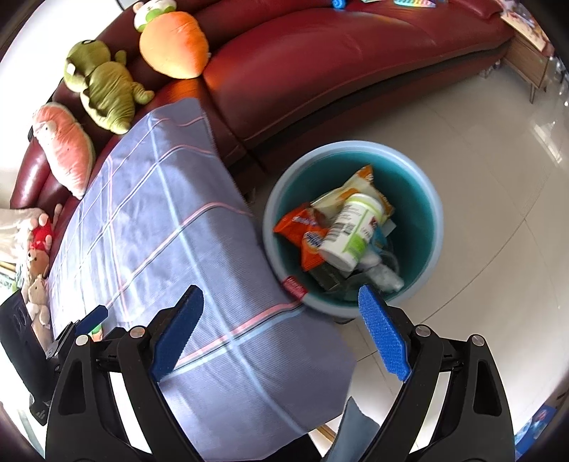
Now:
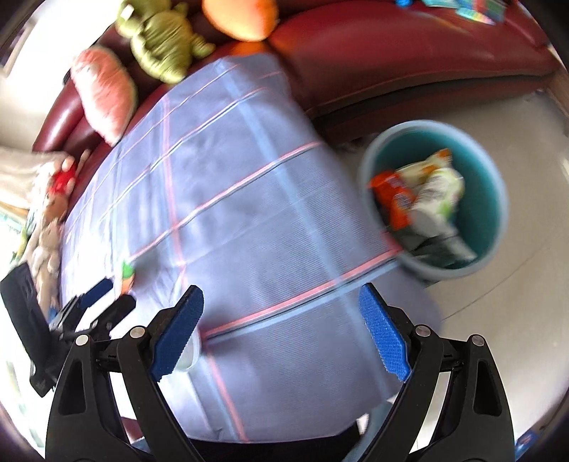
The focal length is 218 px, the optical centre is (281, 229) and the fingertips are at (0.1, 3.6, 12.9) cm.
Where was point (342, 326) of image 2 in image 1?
[240, 372]
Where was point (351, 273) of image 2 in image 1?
[239, 329]
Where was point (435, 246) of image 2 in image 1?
[359, 276]
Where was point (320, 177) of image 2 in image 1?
[209, 242]
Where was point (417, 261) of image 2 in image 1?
[330, 300]
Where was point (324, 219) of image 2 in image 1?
[214, 281]
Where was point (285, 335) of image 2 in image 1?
[201, 378]
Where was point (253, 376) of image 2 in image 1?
[189, 409]
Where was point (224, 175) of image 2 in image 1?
[147, 241]
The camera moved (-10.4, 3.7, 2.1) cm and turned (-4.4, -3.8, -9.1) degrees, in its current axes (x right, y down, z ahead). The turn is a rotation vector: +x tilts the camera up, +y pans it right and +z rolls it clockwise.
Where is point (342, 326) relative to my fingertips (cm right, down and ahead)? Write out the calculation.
Match in image 1: (240, 372)
Lens distortion: too large to triangulate
Depth ≈ 17.3 cm
Right of the camera ≈ 5.4 cm
Down from the camera ≈ 8.6 cm
Offset = (right, down, depth) - fingertips = (5.4, 8.6, 17.3) - (0.1, 3.6, 12.9) = (5.3, 5.0, 4.4) cm
Is that point where the fingertips would close? no
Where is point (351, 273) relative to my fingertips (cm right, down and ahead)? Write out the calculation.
Match in image 1: (239, 329)
Lens distortion: too large to triangulate
Depth ≈ 18.4 cm
Right of the camera ≈ 6.2 cm
Down from the camera ≈ 3.9 cm
Offset = (right, down, depth) - fingertips = (6.2, 3.9, 18.4) - (0.1, 3.6, 12.9) = (6.1, 0.3, 5.5) cm
Is that point where the fingertips would close? no
